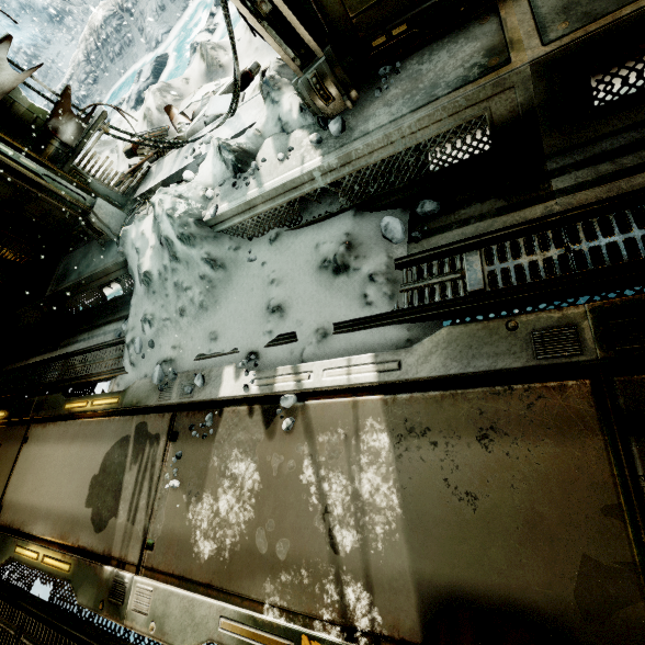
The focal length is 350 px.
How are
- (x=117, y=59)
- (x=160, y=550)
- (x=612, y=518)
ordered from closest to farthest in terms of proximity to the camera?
(x=612, y=518), (x=160, y=550), (x=117, y=59)

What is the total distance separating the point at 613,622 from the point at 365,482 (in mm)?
1302

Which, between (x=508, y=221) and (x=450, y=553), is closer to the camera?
(x=450, y=553)

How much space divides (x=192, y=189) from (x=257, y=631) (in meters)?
4.16

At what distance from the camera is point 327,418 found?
8.67ft

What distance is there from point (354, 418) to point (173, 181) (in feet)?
13.5

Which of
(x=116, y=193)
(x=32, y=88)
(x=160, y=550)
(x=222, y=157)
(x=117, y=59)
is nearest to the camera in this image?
(x=160, y=550)

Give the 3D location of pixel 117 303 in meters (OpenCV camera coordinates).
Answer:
(-2.99, -0.28, 5.23)

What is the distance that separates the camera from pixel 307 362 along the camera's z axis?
2953 millimetres

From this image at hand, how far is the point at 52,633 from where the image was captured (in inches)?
135

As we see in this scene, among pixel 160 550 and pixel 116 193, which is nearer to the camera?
pixel 160 550

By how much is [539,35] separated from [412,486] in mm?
3047

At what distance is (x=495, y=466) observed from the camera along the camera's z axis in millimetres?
1929

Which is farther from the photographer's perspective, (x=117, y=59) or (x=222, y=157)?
(x=117, y=59)

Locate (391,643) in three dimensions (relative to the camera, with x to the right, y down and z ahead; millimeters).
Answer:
(377, 1759, 1892)

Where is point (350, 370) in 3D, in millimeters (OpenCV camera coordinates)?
(213, 361, 2637)

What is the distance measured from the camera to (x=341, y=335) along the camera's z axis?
9.30 feet

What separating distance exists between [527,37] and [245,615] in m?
4.36

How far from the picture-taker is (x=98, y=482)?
397cm

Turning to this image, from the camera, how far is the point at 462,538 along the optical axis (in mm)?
1890

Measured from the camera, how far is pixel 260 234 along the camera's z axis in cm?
375

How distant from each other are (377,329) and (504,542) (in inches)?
58.9

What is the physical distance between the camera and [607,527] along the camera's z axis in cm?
159
